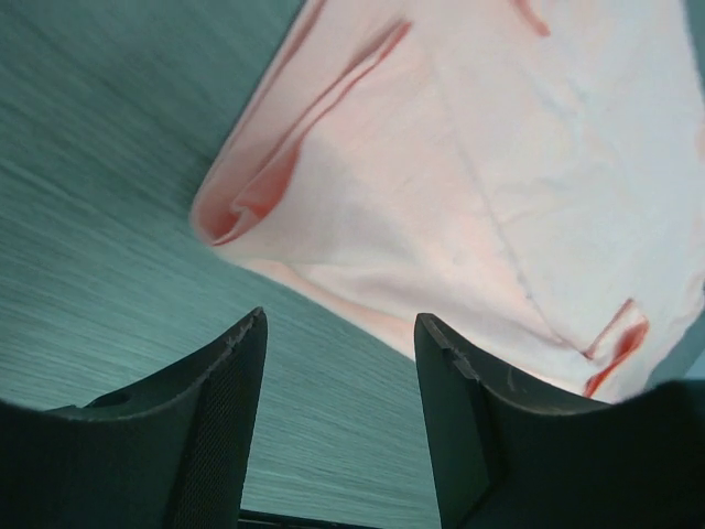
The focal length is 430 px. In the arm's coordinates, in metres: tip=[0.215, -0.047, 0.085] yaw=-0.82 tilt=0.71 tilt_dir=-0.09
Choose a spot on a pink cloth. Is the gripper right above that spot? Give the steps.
Pink cloth: at (426, 157)
Spot straight below the gripper: (263, 252)
Error right in the image: about 0.098 m
Error up in the image: about 0.035 m
Image right, in the arm's axes = (cos(yaw), sin(yaw)) = (cos(-0.82), sin(-0.82)) = (0.682, -0.731)
Image up, in the arm's axes = (-sin(yaw), cos(yaw)) = (0.731, 0.682)
Move = error right * image right + error up * image up = 0.098 * (0.682, -0.731) + 0.035 * (0.731, 0.682) = (0.092, -0.048) m
Target = tip + move = (0.215, -0.047) + (0.092, -0.048) = (0.307, -0.095) m
Distance to move = sqrt(0.092^2 + (-0.048)^2) = 0.104 m
Lined up (within 0.02 m)? 0.104 >= 0.02, so no
